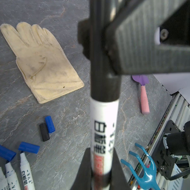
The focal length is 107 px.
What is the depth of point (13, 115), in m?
0.224
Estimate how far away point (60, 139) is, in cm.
24.1
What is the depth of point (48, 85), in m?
0.277
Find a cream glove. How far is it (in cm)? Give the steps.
Pixel: (42, 62)
Edge pixels: (17, 23), (62, 95)
Apparent size = √((62 - 17)² + (95 - 23)²) = 85 px
Real size ≈ 24.4 cm
Distance = focal length · real size / apparent size = 107 · 24.4 / 85 = 30.7 cm
